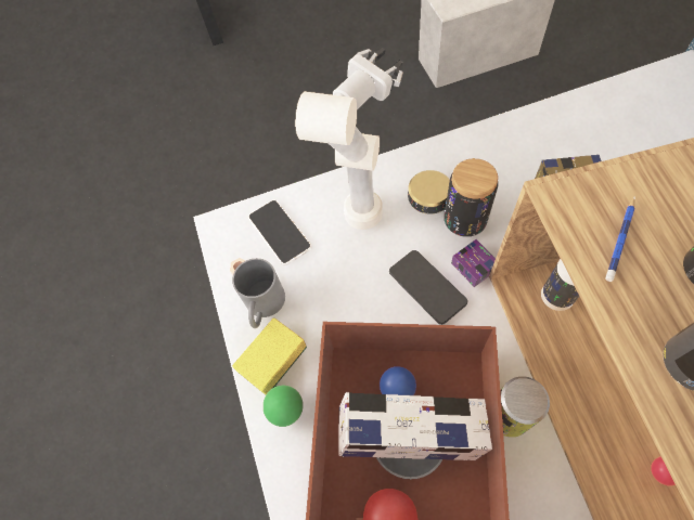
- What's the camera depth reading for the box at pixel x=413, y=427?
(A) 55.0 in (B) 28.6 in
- B
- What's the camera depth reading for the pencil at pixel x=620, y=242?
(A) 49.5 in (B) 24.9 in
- B
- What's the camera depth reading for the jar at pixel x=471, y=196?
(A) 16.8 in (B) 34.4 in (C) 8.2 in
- B
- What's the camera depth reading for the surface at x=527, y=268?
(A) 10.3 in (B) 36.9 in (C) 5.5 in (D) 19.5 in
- B
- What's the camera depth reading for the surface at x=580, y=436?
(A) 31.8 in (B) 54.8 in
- A
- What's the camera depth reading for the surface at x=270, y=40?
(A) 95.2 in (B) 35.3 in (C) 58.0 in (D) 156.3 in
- A
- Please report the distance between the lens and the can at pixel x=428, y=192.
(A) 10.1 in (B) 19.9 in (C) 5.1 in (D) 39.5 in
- D
